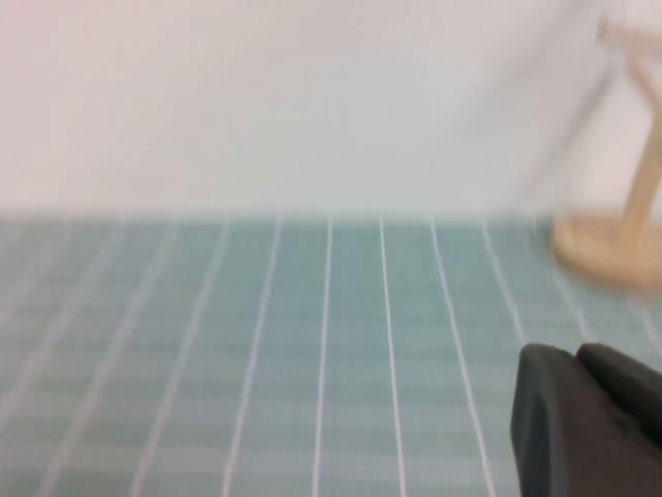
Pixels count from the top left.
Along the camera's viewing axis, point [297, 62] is 22.0 inches out.
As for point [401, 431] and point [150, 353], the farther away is point [150, 353].
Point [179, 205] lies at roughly 25.1 inches from the camera.
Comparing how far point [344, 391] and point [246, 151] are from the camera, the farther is point [246, 151].
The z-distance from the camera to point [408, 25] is 21.2 inches.
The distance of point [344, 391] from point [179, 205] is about 11.8 inches.
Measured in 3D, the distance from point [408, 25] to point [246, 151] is 7.4 inches.
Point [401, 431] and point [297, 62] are 13.0 inches apart.
